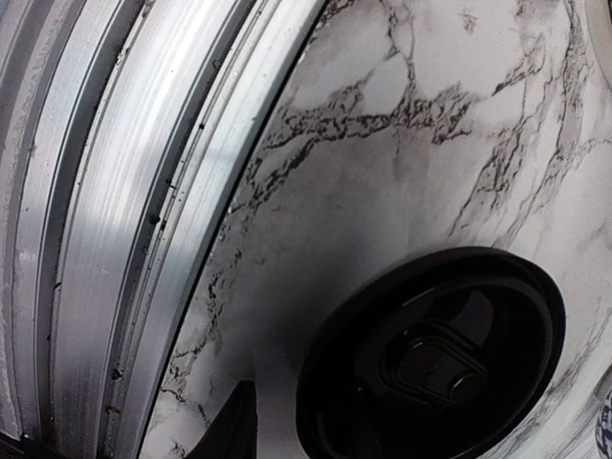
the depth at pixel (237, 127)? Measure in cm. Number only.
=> 7.6
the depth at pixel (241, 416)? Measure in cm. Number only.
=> 7.2
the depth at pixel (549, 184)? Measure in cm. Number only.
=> 9.0
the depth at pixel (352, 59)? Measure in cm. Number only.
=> 7.2
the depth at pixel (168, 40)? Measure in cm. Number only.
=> 6.8
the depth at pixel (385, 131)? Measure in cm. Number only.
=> 7.8
